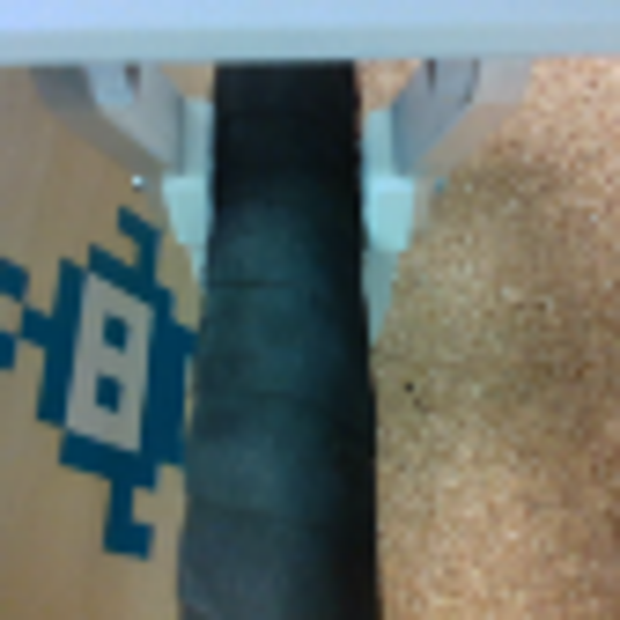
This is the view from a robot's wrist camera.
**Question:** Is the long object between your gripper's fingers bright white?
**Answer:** No, it's dark, nearly black.

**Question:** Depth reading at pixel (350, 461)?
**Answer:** 12.8 cm

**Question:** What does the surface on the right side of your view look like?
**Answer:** Speckled tan, a bit like cork

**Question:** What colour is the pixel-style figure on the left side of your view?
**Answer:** It is blue with a pale, whitish centre.

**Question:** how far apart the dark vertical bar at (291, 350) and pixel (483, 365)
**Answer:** 15.6 cm

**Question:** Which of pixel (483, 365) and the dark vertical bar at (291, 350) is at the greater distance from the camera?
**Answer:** Pixel (483, 365)

